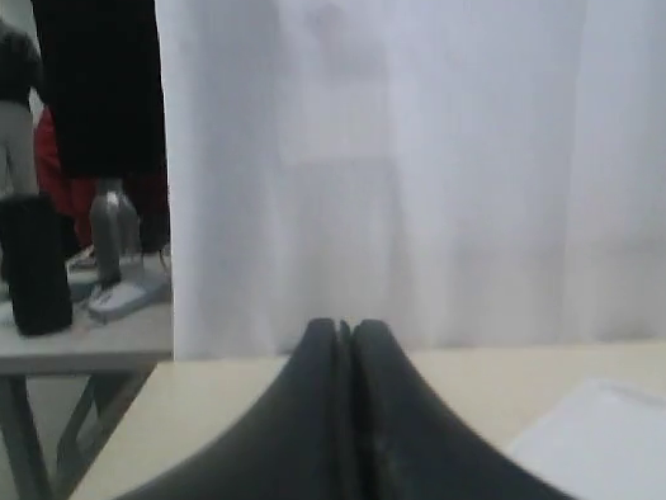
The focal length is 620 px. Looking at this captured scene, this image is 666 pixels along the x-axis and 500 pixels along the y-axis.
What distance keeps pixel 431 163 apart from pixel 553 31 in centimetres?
17.7

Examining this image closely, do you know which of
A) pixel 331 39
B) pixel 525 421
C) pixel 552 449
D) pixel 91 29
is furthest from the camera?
pixel 91 29

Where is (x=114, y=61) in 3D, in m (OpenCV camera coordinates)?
(-0.310, -0.268, 0.899)

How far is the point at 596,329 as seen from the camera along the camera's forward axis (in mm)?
717

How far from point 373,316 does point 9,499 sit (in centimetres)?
142.2

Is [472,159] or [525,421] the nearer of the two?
[525,421]

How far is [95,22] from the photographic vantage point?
879mm

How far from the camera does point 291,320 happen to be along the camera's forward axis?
74.3 cm

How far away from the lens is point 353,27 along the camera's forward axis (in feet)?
2.048

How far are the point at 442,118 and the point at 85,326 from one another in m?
0.618

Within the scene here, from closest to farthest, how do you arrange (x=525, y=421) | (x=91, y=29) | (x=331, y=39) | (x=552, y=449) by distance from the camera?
(x=552, y=449), (x=525, y=421), (x=331, y=39), (x=91, y=29)

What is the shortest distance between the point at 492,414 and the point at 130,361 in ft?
1.617

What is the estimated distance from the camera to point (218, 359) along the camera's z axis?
763 millimetres

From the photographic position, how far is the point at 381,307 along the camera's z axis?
0.728 m

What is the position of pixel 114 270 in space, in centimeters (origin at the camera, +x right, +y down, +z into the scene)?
(-39.4, 3.7, 115.5)

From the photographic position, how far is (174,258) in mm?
726

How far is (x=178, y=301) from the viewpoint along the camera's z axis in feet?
2.443

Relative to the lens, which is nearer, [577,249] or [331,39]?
[331,39]

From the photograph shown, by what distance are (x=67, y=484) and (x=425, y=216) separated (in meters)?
0.772

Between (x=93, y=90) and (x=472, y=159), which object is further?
(x=93, y=90)

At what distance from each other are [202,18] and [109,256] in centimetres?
63.8

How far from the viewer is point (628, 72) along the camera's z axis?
0.618 m

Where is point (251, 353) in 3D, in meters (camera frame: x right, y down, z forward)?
(-0.097, 0.124, 0.761)
